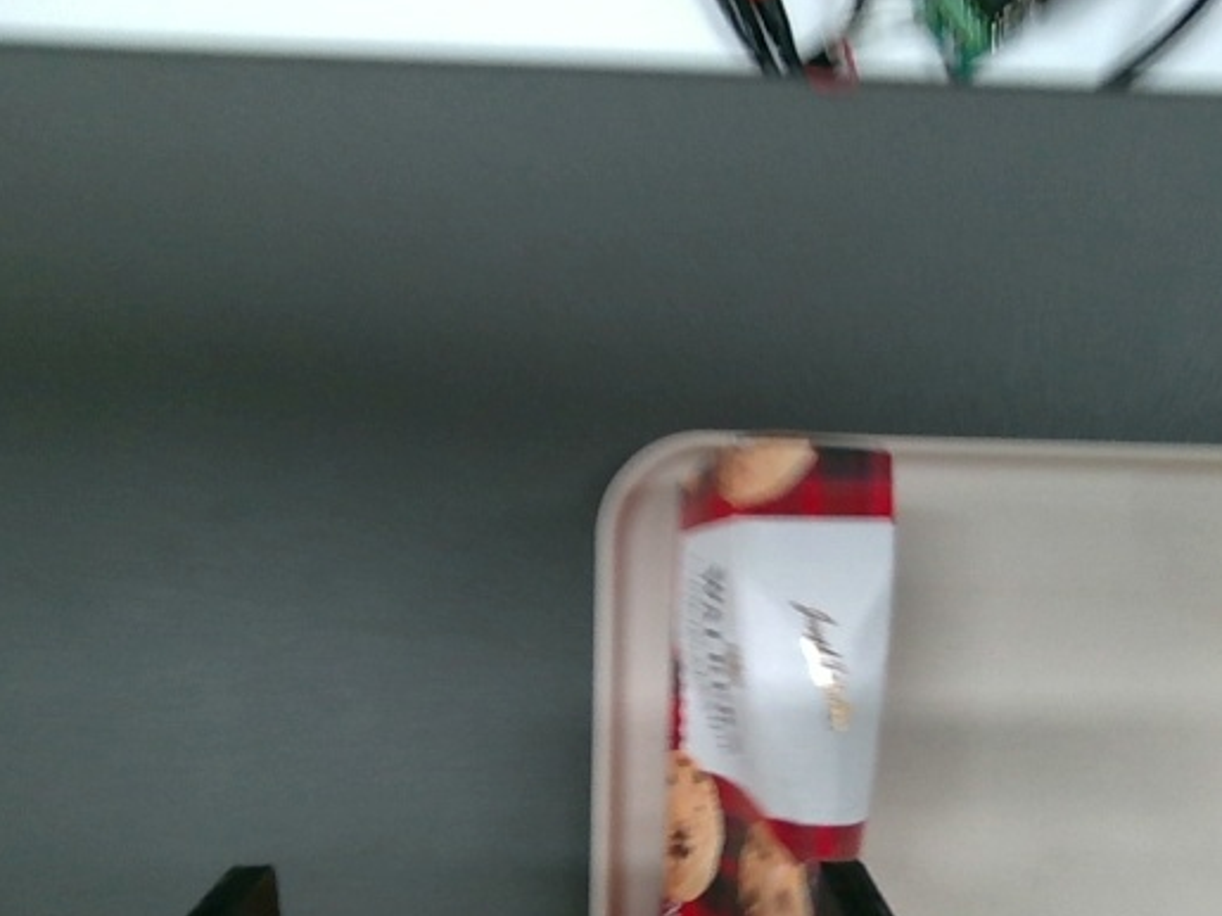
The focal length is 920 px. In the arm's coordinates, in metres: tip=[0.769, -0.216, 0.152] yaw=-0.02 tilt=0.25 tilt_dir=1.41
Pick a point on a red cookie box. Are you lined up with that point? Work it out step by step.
Red cookie box: at (781, 679)
Going straight down, the gripper lands at: (556, 767)
Offset right in the picture ≈ 0.053 m
Offset up in the picture ≈ 0.031 m
Picture right, in the arm's axes = (cos(yaw), sin(yaw)) = (cos(-0.02), sin(-0.02)) = (1.000, -0.020)
Picture up, in the arm's axes = (-sin(yaw), cos(yaw)) = (0.020, 1.000)
Move = offset right · picture right + offset up · picture up = 0.053 · (1.000, -0.020) + 0.031 · (0.020, 1.000) = (0.054, 0.030) m
New position = tip + move = (0.769, -0.216) + (0.054, 0.030) = (0.823, -0.186) m
Length of the move = √(0.054² + 0.030²) = 0.062 m
Lined up (within 0.02 m)? 0.062 ≥ 0.02, so no
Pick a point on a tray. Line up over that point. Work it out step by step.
Tray: at (627, 774)
Going straight down, the gripper lands at: (556, 767)
Offset right in the picture ≈ 0.023 m
Offset up in the picture ≈ -0.003 m
Picture right, in the arm's axes = (cos(yaw), sin(yaw)) = (cos(-0.02), sin(-0.02)) = (1.000, -0.020)
Picture up, in the arm's axes = (-sin(yaw), cos(yaw)) = (0.020, 1.000)
Move = offset right · picture right + offset up · picture up = 0.023 · (1.000, -0.020) + (-0.003) · (0.020, 1.000) = (0.023, -0.003) m
New position = tip + move = (0.769, -0.216) + (0.023, -0.003) = (0.792, -0.219) m
Length of the move = √(0.023² + (-0.003)²) = 0.023 m
Already lined up (within 0.02 m)? 0.023 ≥ 0.02, so no
